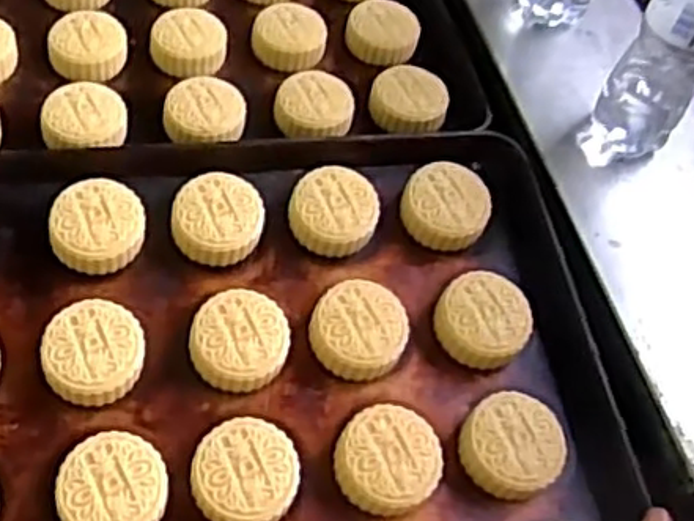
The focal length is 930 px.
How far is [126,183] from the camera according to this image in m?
0.694

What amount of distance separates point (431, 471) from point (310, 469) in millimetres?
80

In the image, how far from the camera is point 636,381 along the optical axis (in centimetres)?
65.6

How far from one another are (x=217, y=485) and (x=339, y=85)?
362 millimetres

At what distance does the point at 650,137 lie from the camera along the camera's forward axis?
30.88 inches

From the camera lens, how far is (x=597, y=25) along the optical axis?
85.8 centimetres

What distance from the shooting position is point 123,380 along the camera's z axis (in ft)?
1.976

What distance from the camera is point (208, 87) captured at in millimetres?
757

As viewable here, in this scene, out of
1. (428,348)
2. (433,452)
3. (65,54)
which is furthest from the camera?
(65,54)

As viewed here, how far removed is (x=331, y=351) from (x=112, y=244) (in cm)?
16.9

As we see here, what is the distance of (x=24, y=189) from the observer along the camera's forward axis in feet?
2.186

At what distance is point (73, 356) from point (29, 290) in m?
0.082

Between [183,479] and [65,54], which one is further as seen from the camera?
[65,54]

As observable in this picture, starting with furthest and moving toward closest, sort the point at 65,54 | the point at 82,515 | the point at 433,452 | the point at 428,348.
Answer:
1. the point at 65,54
2. the point at 428,348
3. the point at 433,452
4. the point at 82,515

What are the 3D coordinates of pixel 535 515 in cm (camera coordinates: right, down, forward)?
(12.2, 16.5, 63.0)

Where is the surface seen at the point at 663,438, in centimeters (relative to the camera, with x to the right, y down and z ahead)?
(20.5, 11.5, 63.6)

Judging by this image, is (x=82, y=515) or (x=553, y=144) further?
(x=553, y=144)

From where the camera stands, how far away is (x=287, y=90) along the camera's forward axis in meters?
0.778

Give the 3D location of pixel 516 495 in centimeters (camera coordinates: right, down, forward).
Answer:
(10.8, 15.0, 62.2)

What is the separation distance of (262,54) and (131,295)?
0.915 ft

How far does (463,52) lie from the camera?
33.67 inches

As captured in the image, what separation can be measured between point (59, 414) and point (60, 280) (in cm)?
10.2

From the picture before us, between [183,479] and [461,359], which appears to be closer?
[183,479]
